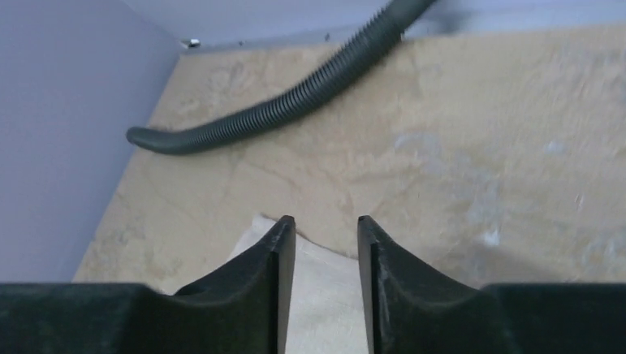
1. How far do you reckon point <417, 104> is from the curved black hose at <288, 106>? Report lengths in mm. A rough figure will do.
about 102 mm
2. nearer the camera? point <3, 338> or the curved black hose at <288, 106>
point <3, 338>
3. i need the depth for point <106, 19>
Report lengths in mm. A rough figure will do.
about 470 mm
4. what is distance between point <24, 273> and point <106, 19>
Report lengths in mm. A rough figure will do.
about 337 mm
